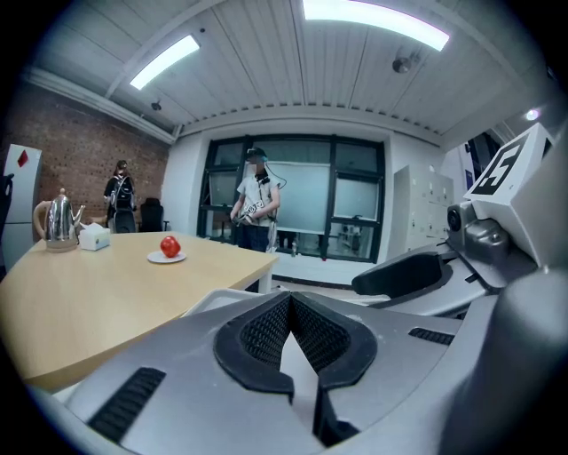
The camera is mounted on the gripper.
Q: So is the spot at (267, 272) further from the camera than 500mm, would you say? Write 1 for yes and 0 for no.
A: 1
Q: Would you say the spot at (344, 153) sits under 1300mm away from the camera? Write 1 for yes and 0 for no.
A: 0
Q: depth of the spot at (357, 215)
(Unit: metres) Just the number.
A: 2.113
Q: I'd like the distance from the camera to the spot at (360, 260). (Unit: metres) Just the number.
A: 2.071
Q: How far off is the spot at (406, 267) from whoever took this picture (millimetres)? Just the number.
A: 105
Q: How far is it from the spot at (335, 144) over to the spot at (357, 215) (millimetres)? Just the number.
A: 1323
